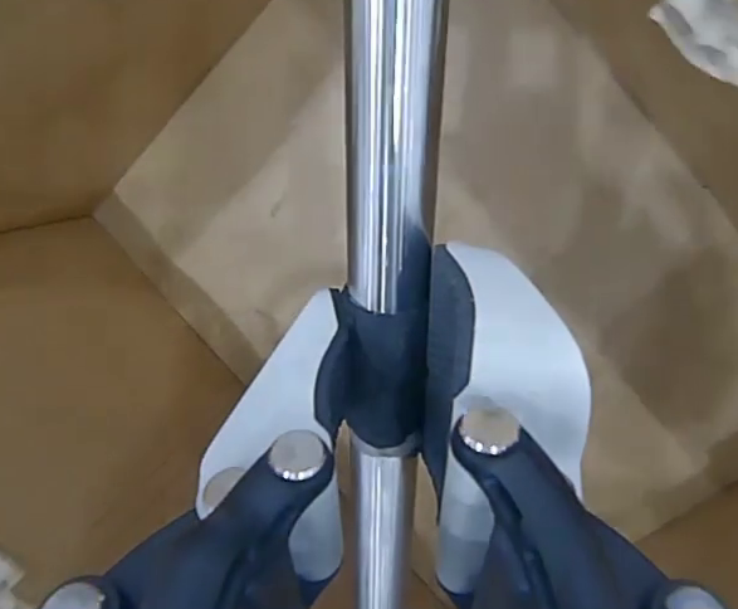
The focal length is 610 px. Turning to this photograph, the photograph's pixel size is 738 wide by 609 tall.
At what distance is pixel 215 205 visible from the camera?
284 millimetres

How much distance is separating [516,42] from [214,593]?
0.710ft

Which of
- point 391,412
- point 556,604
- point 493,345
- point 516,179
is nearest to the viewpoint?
point 556,604

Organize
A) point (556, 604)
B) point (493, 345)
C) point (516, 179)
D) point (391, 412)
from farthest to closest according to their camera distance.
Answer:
point (516, 179)
point (391, 412)
point (493, 345)
point (556, 604)

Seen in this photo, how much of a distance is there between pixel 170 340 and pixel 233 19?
0.146 metres

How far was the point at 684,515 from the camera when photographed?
260 millimetres

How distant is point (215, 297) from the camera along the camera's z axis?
0.980ft

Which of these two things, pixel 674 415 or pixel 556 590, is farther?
pixel 674 415

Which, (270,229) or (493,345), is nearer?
(493,345)

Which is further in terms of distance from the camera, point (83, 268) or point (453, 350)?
point (83, 268)

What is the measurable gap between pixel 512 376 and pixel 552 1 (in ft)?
0.593

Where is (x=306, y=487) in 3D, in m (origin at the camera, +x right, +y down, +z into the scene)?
(-0.008, 0.025, 0.085)

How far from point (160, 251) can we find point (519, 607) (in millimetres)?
260

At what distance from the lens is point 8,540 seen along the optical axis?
0.194 metres

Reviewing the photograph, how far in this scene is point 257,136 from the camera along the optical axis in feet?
0.882

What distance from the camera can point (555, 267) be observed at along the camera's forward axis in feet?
0.816

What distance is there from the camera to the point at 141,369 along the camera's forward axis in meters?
0.274

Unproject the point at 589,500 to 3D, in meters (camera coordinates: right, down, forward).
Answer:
(0.099, 0.091, 0.275)

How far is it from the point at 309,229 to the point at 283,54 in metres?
0.076

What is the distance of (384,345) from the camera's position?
0.117 m

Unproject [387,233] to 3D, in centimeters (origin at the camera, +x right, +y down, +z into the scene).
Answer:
(0.3, -1.1, 10.5)

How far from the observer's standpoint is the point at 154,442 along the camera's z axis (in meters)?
0.258

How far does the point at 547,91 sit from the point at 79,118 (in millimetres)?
177
